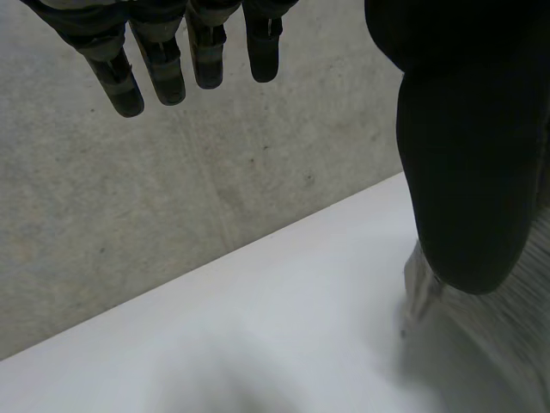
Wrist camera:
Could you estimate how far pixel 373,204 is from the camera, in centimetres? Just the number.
68.5

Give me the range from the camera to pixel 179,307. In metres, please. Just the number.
0.504

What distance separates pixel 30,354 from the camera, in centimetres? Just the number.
50.7

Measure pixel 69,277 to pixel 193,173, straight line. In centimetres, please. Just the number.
26.9

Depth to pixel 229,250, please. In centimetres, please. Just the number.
66.6

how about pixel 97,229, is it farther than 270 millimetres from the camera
yes

